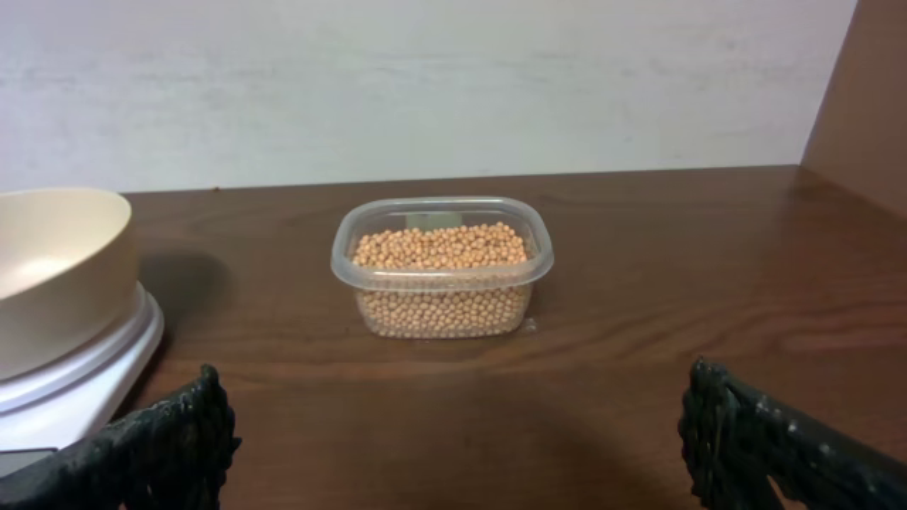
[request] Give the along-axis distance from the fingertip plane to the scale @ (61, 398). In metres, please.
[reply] 0.142
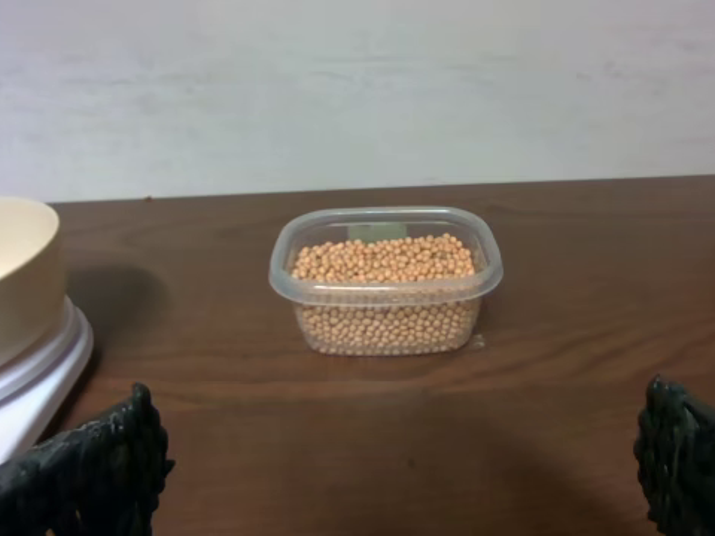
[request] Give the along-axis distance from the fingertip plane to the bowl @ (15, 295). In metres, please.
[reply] 0.164
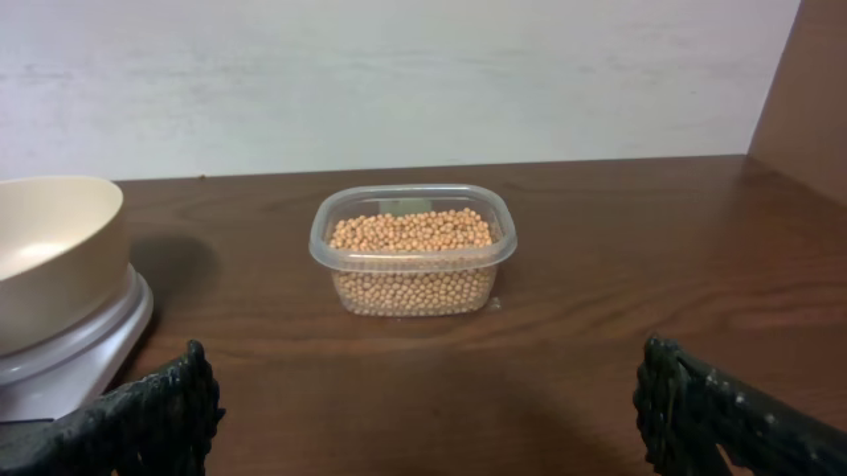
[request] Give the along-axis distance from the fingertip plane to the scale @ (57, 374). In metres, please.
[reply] 0.140
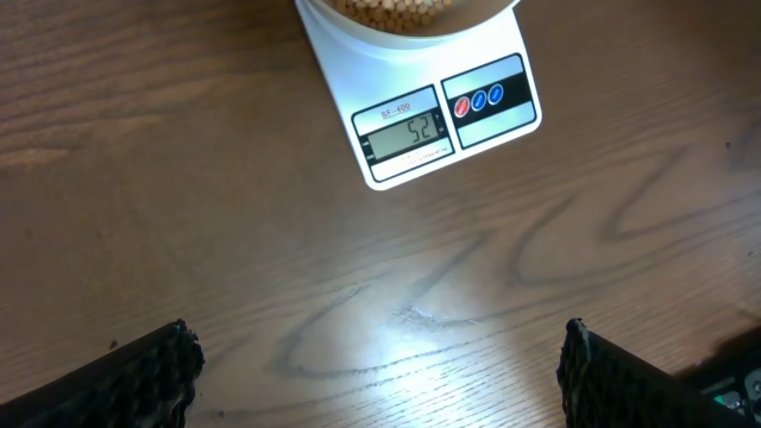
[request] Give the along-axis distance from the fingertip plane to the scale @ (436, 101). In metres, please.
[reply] 0.229
